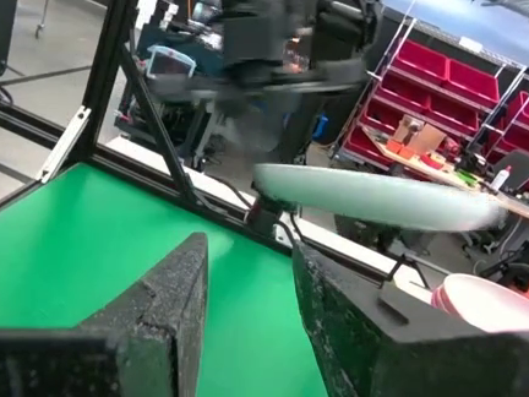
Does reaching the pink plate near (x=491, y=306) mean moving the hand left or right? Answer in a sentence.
The side of the gripper that the pink plate near (x=491, y=306) is on is the right.
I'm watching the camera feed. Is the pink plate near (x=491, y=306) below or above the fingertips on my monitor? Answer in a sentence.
In the image, the pink plate near (x=491, y=306) is below the fingertips.
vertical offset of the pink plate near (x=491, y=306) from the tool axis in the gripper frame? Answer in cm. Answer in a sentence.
In the eye-in-hand camera, the up/down gap between the gripper's aim and the pink plate near (x=491, y=306) is 17.5 cm down.
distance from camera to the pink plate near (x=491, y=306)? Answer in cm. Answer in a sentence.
Looking through the camera, the pink plate near (x=491, y=306) is about 35.2 cm away.
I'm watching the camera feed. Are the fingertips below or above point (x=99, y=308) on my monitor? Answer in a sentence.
In the picture, the fingertips are above point (x=99, y=308).
